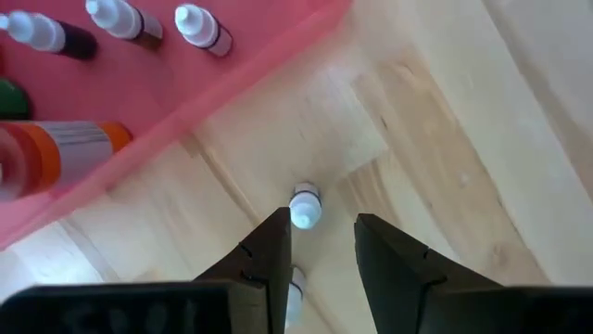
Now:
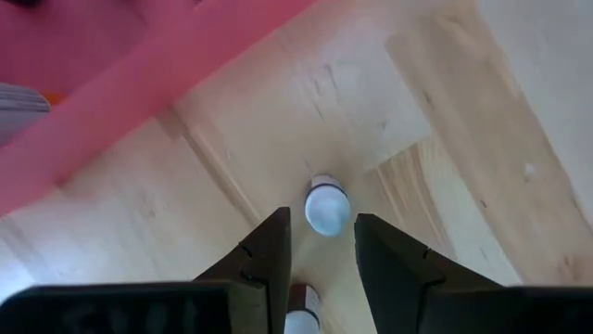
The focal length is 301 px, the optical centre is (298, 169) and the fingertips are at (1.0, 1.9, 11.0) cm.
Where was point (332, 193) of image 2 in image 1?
[309, 197]
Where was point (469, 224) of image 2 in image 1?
[419, 220]
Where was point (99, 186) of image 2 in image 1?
[137, 192]
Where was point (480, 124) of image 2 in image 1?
[425, 143]
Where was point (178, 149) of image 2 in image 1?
[196, 164]
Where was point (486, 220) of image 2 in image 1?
[432, 217]
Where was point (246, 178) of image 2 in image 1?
[247, 185]
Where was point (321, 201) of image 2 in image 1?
[301, 203]
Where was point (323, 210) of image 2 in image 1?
[302, 209]
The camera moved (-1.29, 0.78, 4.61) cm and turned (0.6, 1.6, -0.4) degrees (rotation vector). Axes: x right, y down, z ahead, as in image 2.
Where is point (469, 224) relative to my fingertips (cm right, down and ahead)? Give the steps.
Match in image 1: (419, 220)
Lens distortion: small
With the camera's turn undone = (419, 220) rotated by (-0.6, -1.6, 0.4) degrees = (409, 223)
Parallax in x = 409 - 469 = -60 px
Pixels from centre = 409 - 298 = 111 px
Depth = (focal length * move right - pixels from centre * move ahead) / parallax = (301 * (-1.29) - 111 * 4.61) / (-60) = (-388.29 - 511.71) / (-60) = -900 / (-60) = 15.0 cm
Right of the camera = (x - centre x) * depth / focal length = (469 - 298) * 15.0 / 301 = 8.5 cm
Down from the camera = (y - centre y) * depth / focal length = (224 - 169) * 15.0 / 301 = 2.7 cm
Offset = (right, down, depth) - fingertips = (8.5, 2.7, 15.0) - (1.0, 1.9, 11.0) = (7.5, 0.8, 4.0) cm
Between the fingers? no
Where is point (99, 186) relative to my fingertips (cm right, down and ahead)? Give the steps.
Match in image 1: (137, 192)
Lens distortion: small
With the camera's turn undone = (137, 192) rotated by (-0.6, -1.6, 0.4) degrees = (126, 194)
Parallax in x = 126 - 99 = 27 px
Pixels from centre = 126 - 298 = -172 px
Depth = (focal length * move right - pixels from centre * move ahead) / parallax = (301 * (-1.29) - (-172) * 4.61) / 27 = (-388.29 - (-792.92)) / 27 = 404.63 / 27 = 15.0 cm
Right of the camera ~ -10.1 cm
Down from the camera ~ 0.9 cm
Offset = (right, down, depth) - fingertips = (-10.1, 0.9, 15.0) - (1.0, 1.9, 11.0) = (-11.1, -1.0, 4.0) cm
Between the fingers? no
